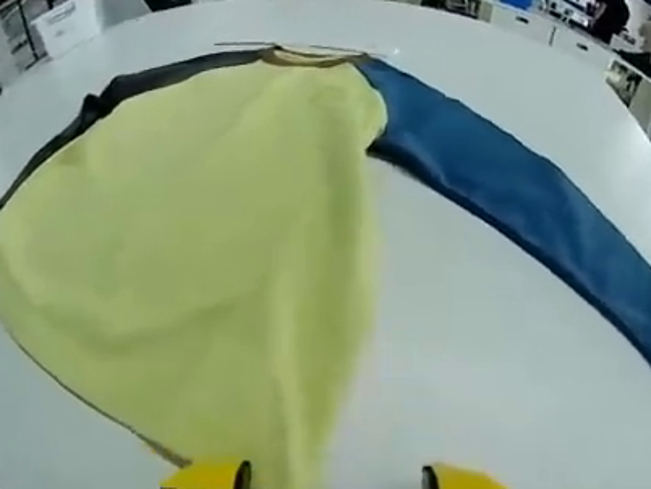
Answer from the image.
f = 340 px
Which is at less depth: the surface at column 204, row 347 or the surface at column 144, row 199?
The surface at column 204, row 347 is the nearer one.
Tell me which of the surface at column 491, row 41 and the surface at column 154, row 225 is more distant from the lens.
I'd go with the surface at column 491, row 41.
does the surface at column 391, row 162 exceed 20 inches in distance from the camera
No.
